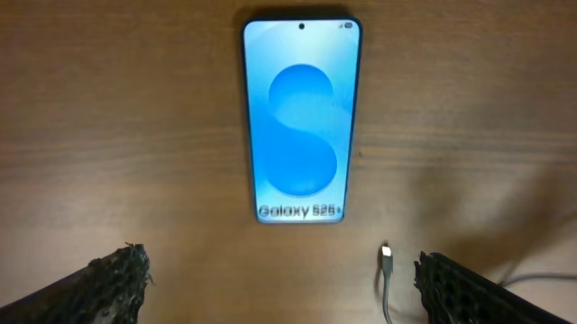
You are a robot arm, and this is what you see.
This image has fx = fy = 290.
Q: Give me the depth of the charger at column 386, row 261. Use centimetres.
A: 28.0
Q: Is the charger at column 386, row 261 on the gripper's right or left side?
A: right
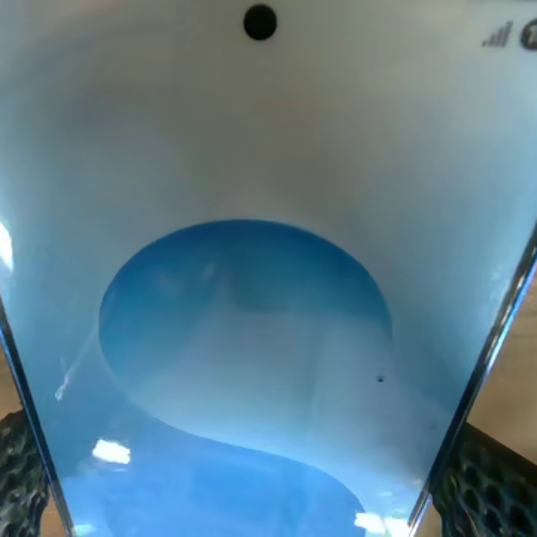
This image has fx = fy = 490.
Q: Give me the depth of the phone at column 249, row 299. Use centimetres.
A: 7.0
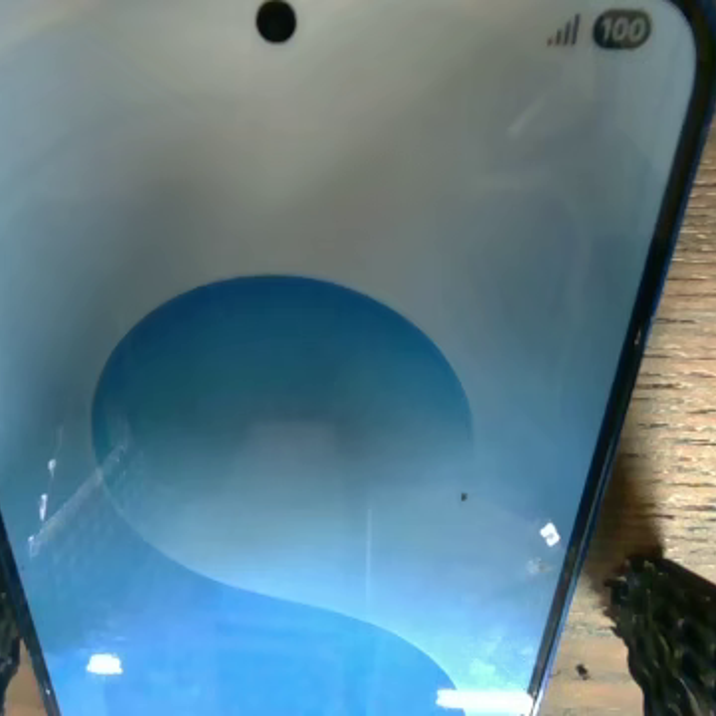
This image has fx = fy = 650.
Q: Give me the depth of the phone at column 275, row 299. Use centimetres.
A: 6.7
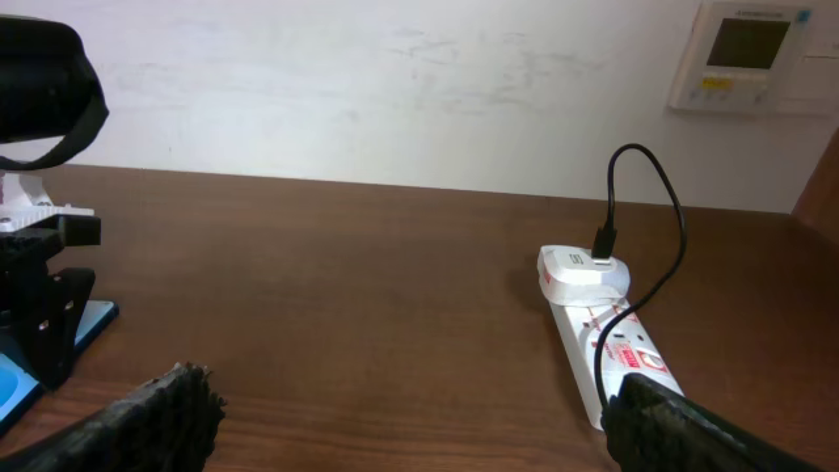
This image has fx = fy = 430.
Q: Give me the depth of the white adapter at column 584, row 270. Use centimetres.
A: 35.0
